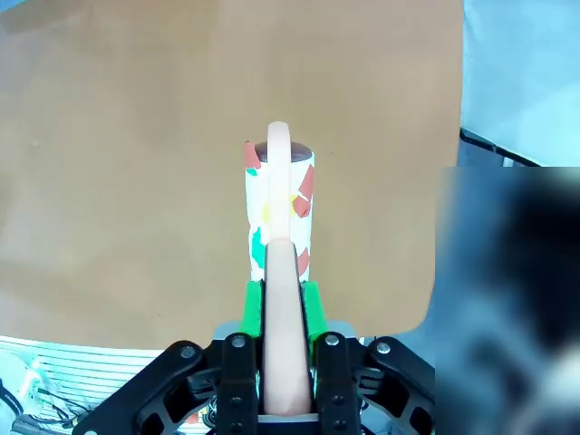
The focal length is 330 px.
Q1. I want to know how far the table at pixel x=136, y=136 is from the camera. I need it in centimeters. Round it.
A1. 39 centimeters.

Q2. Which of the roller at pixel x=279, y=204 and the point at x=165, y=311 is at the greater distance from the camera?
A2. The point at x=165, y=311.

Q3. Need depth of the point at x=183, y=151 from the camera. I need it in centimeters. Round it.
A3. 40 centimeters.

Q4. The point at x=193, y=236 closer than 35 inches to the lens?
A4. Yes.

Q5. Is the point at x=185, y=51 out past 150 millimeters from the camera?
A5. Yes.

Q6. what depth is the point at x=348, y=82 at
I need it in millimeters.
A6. 381 millimeters.

